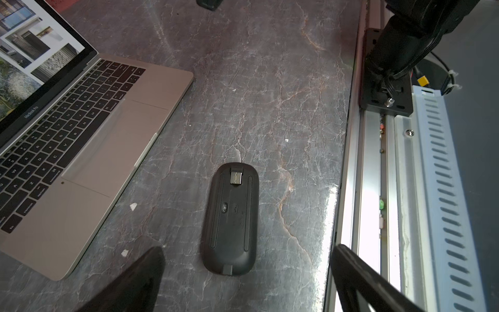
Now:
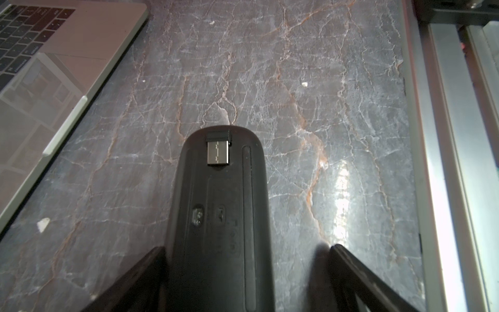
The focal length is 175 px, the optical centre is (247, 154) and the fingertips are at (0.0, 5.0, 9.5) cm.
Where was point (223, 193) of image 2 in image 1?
[237, 198]
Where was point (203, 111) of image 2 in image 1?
[226, 150]
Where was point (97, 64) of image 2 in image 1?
[163, 112]
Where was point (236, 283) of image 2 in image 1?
[240, 238]
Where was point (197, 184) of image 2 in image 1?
[224, 192]
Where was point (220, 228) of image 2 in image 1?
[234, 214]
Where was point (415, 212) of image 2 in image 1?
[333, 219]
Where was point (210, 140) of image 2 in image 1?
[232, 171]
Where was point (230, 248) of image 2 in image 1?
[238, 224]
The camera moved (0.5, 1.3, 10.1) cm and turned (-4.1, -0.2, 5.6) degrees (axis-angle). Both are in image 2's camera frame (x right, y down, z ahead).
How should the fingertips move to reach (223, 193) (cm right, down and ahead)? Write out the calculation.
Same point in image 1: (237, 198)
Lens distortion: small, but non-square pixels can throw off triangulation
Depth by eye ≈ 9.2 cm
Right of the camera ≈ -1.3 cm
Down from the camera ≈ 1.9 cm
From the fingertips = (right, down, depth) - fingertips = (-1.3, 1.9, 9.2) - (0.0, 5.0, 9.5) = (-1.3, -3.1, -0.3) cm
Between the fingers? no
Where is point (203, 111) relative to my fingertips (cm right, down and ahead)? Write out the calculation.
Same point in image 1: (226, 150)
Lens distortion: small, but non-square pixels can throw off triangulation
Depth by eye ≈ 14.6 cm
Right of the camera ≈ -3.7 cm
Down from the camera ≈ -3.4 cm
From the fingertips = (right, down, depth) - fingertips = (-3.7, -3.4, 14.6) - (0.0, 5.0, 9.5) = (-3.7, -8.4, 5.1) cm
Between the fingers? no
